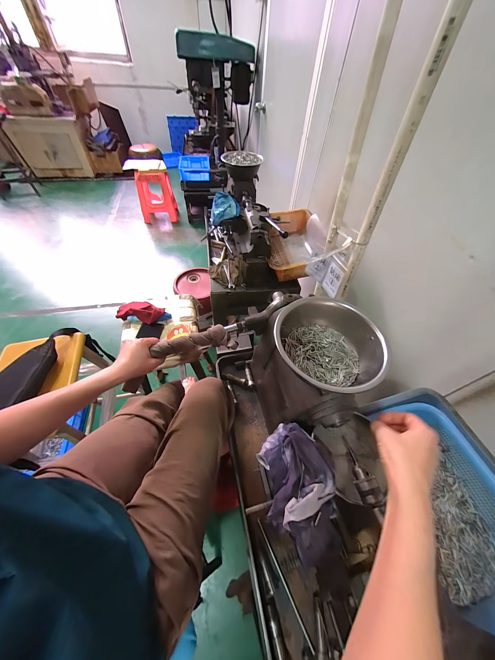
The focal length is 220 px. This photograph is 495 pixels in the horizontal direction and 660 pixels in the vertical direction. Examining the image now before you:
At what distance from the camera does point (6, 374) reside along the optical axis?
22.57 inches

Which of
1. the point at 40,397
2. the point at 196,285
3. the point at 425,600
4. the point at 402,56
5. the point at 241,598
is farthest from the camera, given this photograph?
the point at 196,285

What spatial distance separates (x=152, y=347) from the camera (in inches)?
18.44

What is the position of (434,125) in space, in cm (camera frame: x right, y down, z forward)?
(50.3, -54.9, 59.5)

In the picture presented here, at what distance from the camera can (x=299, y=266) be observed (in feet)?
2.81

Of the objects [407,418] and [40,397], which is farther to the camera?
[40,397]

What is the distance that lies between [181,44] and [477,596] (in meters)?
3.17

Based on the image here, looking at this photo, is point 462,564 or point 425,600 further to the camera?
point 462,564

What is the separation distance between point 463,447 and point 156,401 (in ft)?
2.41

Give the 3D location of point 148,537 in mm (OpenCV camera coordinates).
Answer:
(-145, 303, 324)

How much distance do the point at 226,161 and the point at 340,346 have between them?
0.98 metres

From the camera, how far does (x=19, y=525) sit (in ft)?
0.67

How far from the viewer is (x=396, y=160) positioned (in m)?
0.37

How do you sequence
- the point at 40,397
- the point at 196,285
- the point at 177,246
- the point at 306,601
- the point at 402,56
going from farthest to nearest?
the point at 177,246 → the point at 196,285 → the point at 402,56 → the point at 306,601 → the point at 40,397

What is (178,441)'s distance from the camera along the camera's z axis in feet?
1.42

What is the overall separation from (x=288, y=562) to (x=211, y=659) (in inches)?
30.28

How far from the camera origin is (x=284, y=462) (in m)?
0.35

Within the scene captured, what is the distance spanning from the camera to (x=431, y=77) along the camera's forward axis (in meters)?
0.29

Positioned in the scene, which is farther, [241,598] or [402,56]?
[241,598]

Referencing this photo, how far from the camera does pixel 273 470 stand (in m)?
0.34

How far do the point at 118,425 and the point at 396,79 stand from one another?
1.17m

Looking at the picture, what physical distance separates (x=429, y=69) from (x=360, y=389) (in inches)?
16.89

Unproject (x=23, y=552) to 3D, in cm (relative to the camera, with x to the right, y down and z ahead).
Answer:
(-19.2, 19.1, 19.1)
